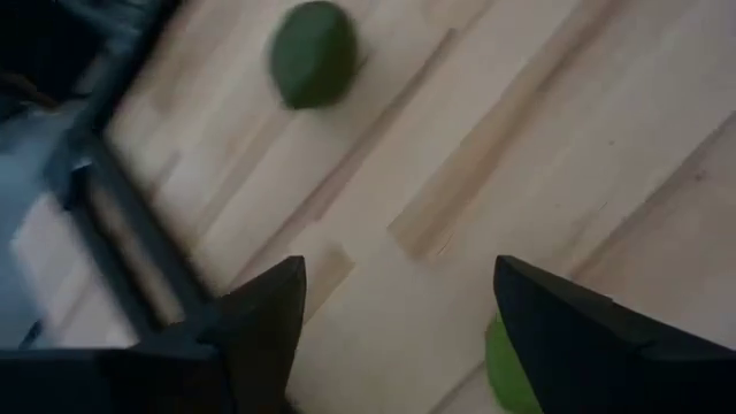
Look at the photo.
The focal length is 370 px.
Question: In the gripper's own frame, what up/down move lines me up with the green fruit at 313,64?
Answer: 2.4 inches up.

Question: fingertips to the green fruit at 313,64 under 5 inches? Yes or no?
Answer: No.

